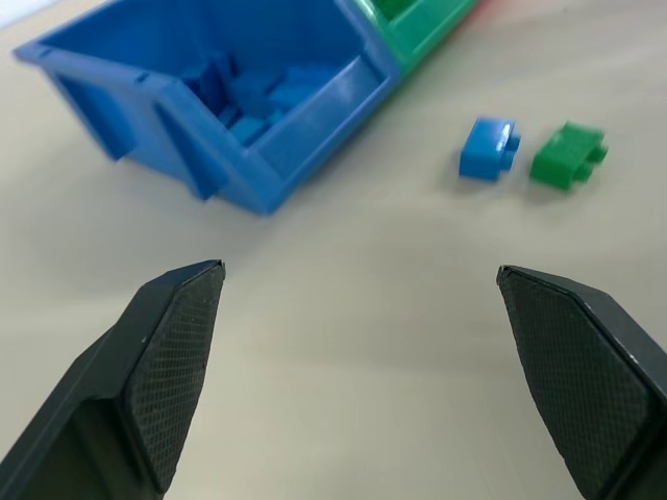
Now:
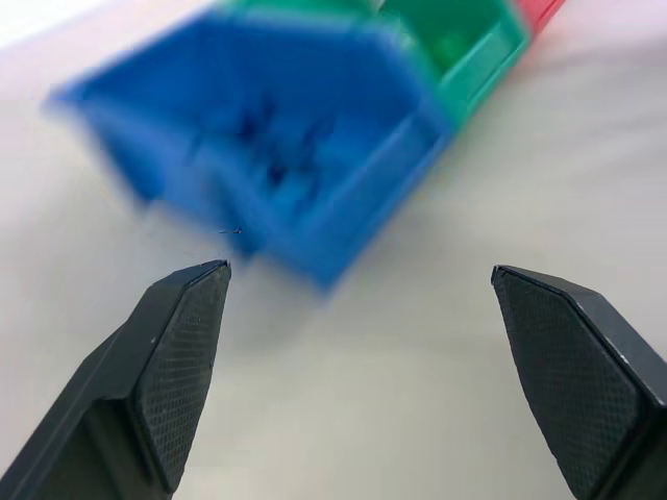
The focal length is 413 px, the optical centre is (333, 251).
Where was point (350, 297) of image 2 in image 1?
[299, 222]
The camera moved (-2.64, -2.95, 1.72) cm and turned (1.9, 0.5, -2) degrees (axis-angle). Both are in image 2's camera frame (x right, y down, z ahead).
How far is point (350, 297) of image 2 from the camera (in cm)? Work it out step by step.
Match in image 1: (299, 222)
Lens distortion: small
Corrected for the turn = (299, 222) rotated by (-1.9, -0.5, 2) degrees = (296, 234)
Disparity in y = 234 − 297 = -63 px
Pixels from centre = 234 − 251 = -17 px
Depth = (focal length × move down − pixels from centre × move ahead) / disparity = (413 × (-2.95) − (-17) × 1.72) / (-63) = (-1218.35 − (-29.24)) / (-63) = -1189.11 / (-63) = 18.9 cm
